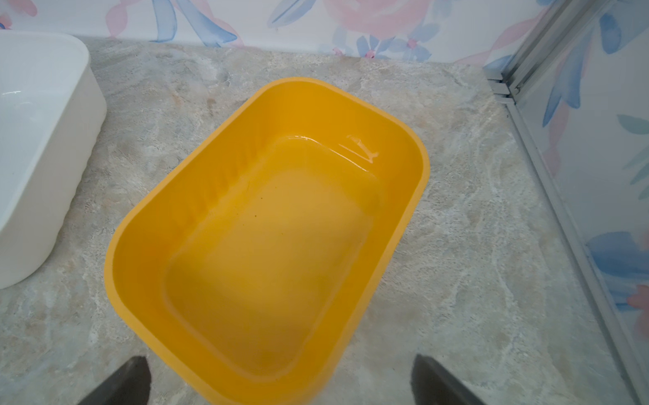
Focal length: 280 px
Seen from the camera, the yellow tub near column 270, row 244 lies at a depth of 24.8 cm.
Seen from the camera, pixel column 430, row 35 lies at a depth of 42.9 cm.
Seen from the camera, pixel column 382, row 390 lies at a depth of 21.5 cm.
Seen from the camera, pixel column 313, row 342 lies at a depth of 21.4 cm.
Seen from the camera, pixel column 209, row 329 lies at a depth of 20.5 cm.
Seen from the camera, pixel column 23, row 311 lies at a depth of 18.7 cm.
